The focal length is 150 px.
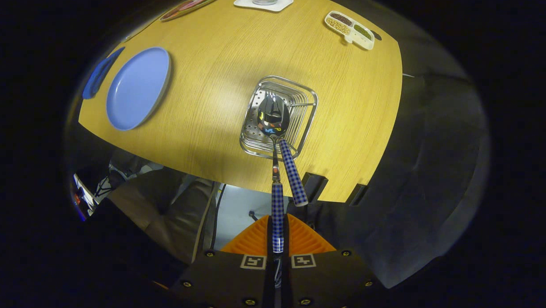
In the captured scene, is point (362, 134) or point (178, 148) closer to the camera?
point (178, 148)

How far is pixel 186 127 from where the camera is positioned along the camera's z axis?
23.1 cm

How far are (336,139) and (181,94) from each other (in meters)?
0.327

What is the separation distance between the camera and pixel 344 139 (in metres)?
0.293

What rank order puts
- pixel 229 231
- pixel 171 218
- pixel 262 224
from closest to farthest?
pixel 262 224 → pixel 171 218 → pixel 229 231

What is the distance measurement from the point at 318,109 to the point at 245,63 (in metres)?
0.169

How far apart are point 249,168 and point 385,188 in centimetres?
50.6

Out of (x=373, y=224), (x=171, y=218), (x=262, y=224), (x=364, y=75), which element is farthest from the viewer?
(x=373, y=224)

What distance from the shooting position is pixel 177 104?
21.2 centimetres

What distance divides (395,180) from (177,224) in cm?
76.7

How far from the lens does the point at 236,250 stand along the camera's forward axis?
7.3 cm

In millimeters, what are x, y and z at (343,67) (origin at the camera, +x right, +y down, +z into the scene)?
(146, -214, 230)

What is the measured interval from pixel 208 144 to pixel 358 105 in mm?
326

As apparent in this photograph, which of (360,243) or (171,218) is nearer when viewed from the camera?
(171,218)

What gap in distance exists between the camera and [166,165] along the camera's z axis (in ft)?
0.811

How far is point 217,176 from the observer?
0.910ft

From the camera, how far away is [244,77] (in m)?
0.218

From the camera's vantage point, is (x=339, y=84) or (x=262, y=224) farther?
(x=339, y=84)

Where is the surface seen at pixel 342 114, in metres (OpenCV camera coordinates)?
(0.144, -0.096, 0.271)

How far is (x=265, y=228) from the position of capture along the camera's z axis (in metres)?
0.106

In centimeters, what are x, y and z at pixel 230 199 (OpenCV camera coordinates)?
(-35.4, 42.5, 110.9)

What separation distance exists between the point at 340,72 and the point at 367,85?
8.1cm

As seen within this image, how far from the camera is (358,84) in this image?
249 millimetres
